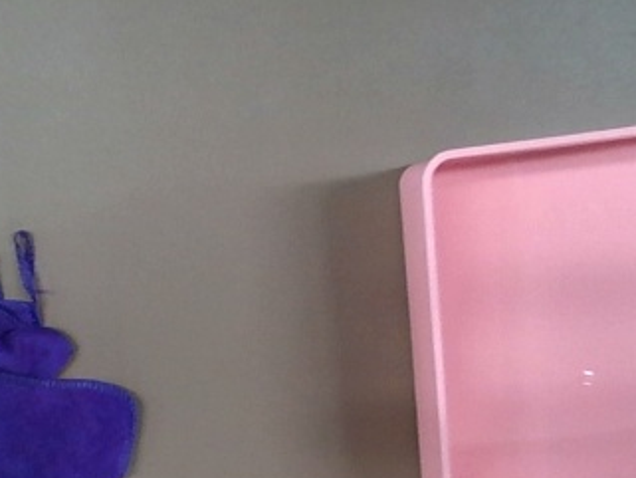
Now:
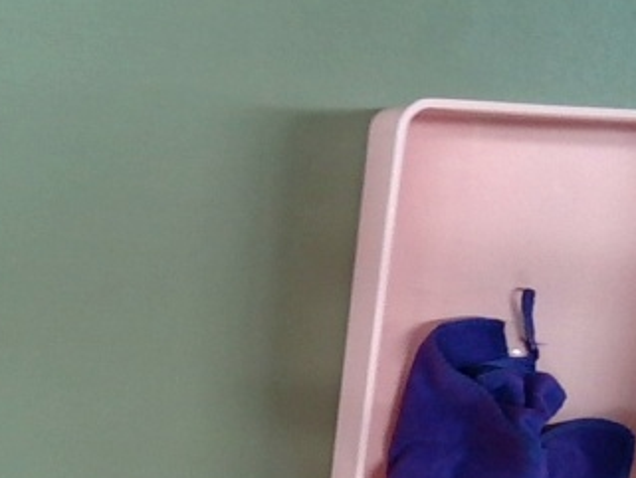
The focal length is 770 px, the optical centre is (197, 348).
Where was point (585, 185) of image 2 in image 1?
[622, 200]
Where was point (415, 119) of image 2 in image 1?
[439, 170]
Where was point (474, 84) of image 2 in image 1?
[492, 127]
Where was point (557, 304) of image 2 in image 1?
[619, 319]
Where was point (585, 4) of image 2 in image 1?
[584, 35]
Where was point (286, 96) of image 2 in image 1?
[315, 170]
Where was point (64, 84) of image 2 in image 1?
[111, 195]
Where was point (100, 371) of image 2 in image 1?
[182, 454]
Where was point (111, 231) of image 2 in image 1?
[174, 320]
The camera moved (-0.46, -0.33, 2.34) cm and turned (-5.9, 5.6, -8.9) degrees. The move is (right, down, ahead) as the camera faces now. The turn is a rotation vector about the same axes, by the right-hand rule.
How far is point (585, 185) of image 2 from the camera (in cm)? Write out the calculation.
Same point in image 1: (622, 200)
Lens distortion: small
Without the rotation = (622, 200) rotated by (5.9, -5.6, 8.9) degrees = (559, 186)
Shift in x = 559 - 585 = -26 px
Pixels from centre = 559 - 197 = 362 px
Depth = (focal length * move right - pixels from centre * move ahead) / shift = (770 * (-0.46) - 362 * 2.34) / (-26) = (-354.2 - 847.08) / (-26) = -1201.28 / (-26) = 46.2 cm
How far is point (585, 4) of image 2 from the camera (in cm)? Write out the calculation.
Same point in image 1: (584, 35)
Lens distortion: small
Without the rotation = (584, 35) rotated by (5.9, -5.6, 8.9) degrees = (557, 15)
Shift in x = 557 - 585 = -28 px
Pixels from centre = 557 - 197 = 360 px
Depth = (focal length * move right - pixels from centre * move ahead) / shift = (770 * (-0.46) - 360 * 2.34) / (-28) = (-354.2 - 842.4) / (-28) = -1196.6 / (-28) = 42.7 cm
